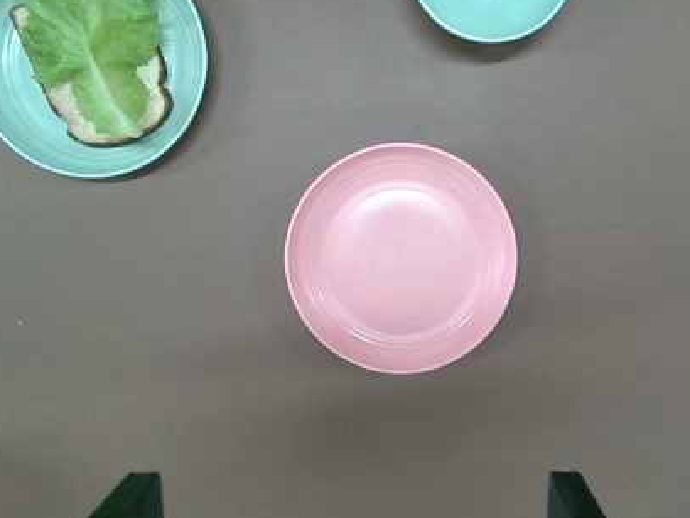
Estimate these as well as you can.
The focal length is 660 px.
Operator: Work out how far the gripper fingertips are from the pink plate located at (402, 257). (Unit: cm) Just the number.
Robot: 41.6
